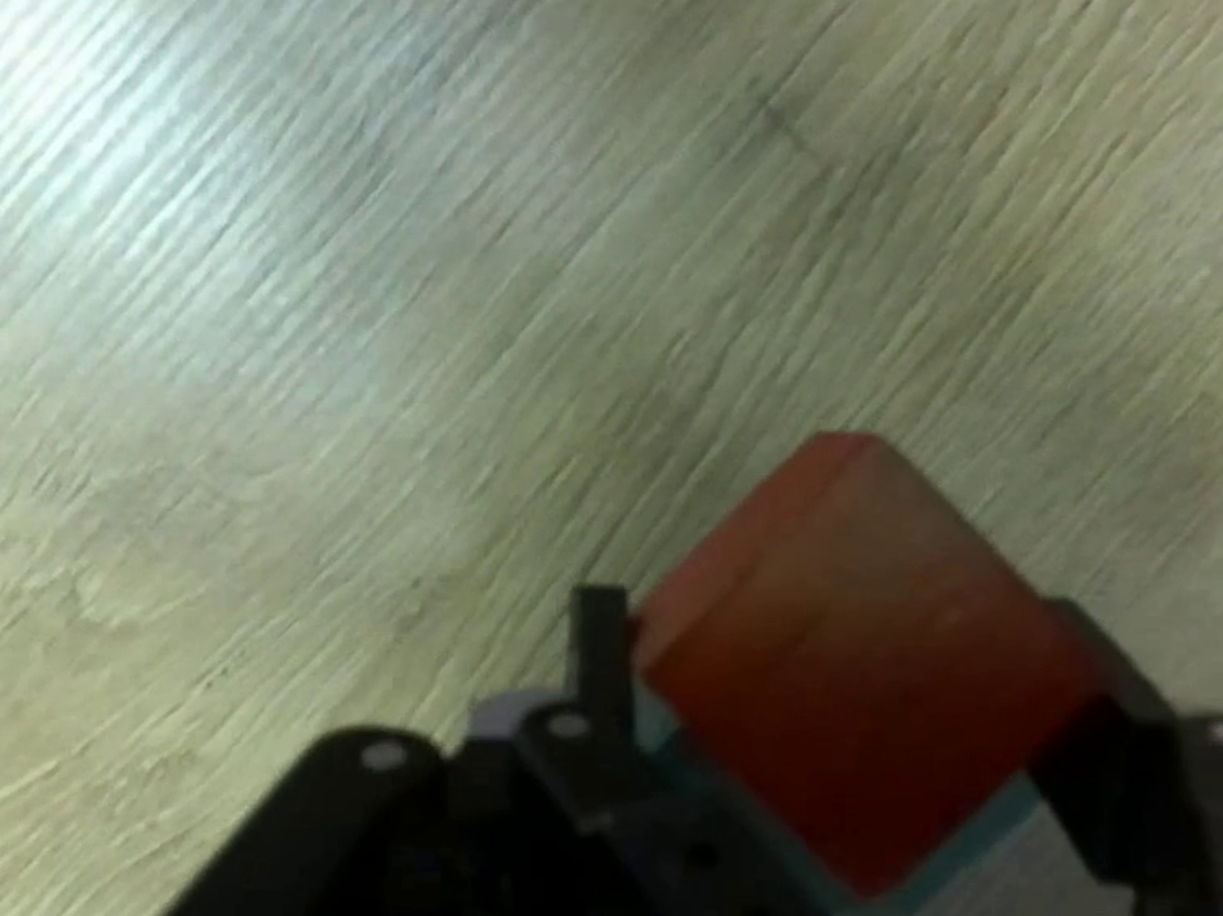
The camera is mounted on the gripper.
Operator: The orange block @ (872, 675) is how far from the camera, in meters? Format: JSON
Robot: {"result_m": 0.143}
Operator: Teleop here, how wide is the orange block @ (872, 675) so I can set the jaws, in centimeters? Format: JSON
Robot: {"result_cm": 4.6}
